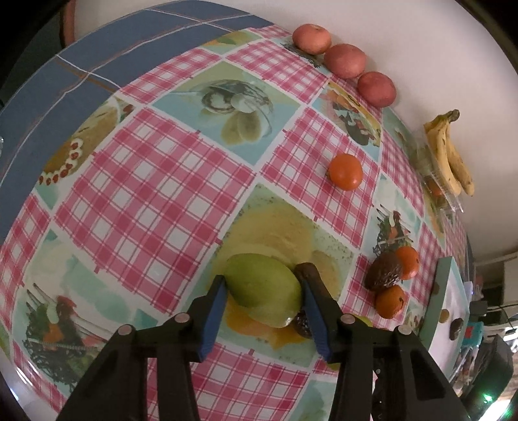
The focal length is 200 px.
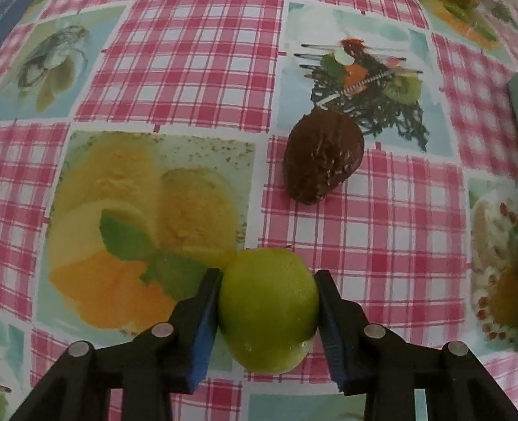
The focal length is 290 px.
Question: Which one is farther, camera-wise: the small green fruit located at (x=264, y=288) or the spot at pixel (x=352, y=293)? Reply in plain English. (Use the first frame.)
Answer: Ranking the small green fruit located at (x=264, y=288) and the spot at pixel (x=352, y=293) by depth, the farther comes out as the spot at pixel (x=352, y=293).

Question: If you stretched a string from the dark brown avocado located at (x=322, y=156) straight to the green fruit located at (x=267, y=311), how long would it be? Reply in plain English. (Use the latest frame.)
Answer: Straight-line distance, the dark brown avocado located at (x=322, y=156) to the green fruit located at (x=267, y=311): 6.8 centimeters.

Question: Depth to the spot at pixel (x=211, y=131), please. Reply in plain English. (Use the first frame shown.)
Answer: The spot at pixel (x=211, y=131) lies at roughly 14.7 centimeters from the camera.

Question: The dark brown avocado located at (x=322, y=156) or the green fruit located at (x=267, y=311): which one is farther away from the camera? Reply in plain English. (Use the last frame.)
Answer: Of the dark brown avocado located at (x=322, y=156) and the green fruit located at (x=267, y=311), the one sitting further away is the dark brown avocado.

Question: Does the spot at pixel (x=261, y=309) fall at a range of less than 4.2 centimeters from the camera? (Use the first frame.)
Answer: No.

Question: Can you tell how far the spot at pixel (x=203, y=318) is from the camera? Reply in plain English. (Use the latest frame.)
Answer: As far as I can tell, the spot at pixel (x=203, y=318) is 8.4 centimeters from the camera.

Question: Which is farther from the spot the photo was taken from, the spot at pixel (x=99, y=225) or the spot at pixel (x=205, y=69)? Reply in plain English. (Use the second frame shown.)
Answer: Between the spot at pixel (x=99, y=225) and the spot at pixel (x=205, y=69), the more distant from the lens is the spot at pixel (x=205, y=69).

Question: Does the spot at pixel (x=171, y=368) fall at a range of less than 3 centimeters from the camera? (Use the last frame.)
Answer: No.

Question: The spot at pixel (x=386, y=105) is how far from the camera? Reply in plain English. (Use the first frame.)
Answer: The spot at pixel (x=386, y=105) sits 26.3 centimeters from the camera.

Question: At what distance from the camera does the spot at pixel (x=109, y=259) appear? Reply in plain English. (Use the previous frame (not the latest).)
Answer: As far as I can tell, the spot at pixel (x=109, y=259) is 10.1 centimeters from the camera.

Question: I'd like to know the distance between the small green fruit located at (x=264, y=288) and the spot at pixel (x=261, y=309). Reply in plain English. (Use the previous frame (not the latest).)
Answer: Between the small green fruit located at (x=264, y=288) and the spot at pixel (x=261, y=309), the distance is 1.2 centimeters.

